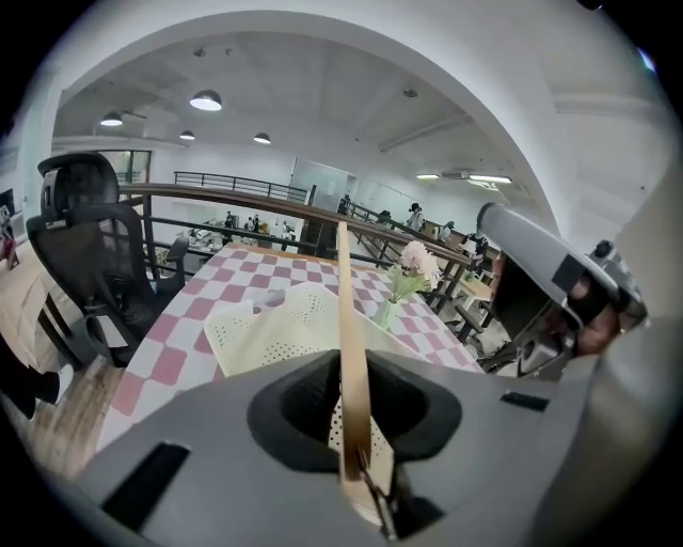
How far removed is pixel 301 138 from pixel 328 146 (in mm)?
976

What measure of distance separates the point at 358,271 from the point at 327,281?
259 millimetres

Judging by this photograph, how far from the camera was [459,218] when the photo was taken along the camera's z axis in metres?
4.825

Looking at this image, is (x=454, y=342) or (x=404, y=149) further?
(x=404, y=149)

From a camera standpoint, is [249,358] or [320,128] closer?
[249,358]

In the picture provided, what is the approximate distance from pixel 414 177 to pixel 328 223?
22.146 ft

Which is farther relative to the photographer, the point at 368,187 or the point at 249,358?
the point at 368,187

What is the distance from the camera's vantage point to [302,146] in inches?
187.24

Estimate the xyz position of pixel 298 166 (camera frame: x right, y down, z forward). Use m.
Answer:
(-1.851, -4.308, 5.731)

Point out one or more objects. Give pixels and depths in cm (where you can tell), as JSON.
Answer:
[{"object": "container", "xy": [263, 331], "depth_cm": 33.4}, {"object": "metal hook", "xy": [382, 510]}]

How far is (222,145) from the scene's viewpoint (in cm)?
400.9

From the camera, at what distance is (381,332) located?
31.6 centimetres

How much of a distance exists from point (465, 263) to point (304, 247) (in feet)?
4.788

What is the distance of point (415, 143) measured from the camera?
3.733 m

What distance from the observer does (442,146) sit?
327.8cm

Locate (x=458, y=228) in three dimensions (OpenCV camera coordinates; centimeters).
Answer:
(397.4, -155.5, 486.3)

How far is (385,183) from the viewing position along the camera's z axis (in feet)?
19.363

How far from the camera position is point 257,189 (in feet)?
18.144
